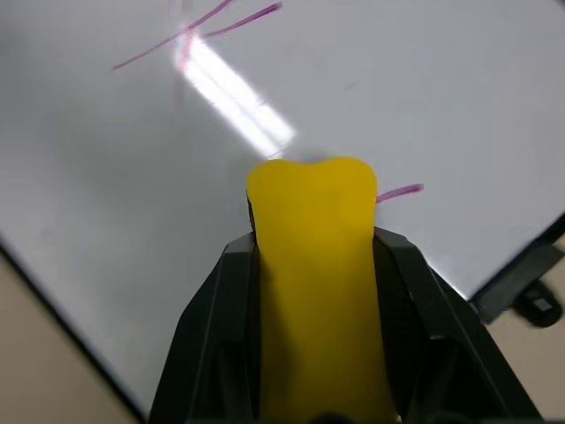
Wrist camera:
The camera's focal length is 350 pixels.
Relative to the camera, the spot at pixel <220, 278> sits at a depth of 7.4 cm.
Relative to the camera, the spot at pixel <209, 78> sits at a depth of 12.1 cm.
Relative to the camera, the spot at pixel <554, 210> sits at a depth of 10.6 cm.
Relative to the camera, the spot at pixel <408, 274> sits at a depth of 7.2 cm.
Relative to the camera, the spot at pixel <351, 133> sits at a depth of 11.6 cm.
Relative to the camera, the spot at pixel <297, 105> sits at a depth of 11.8 cm.
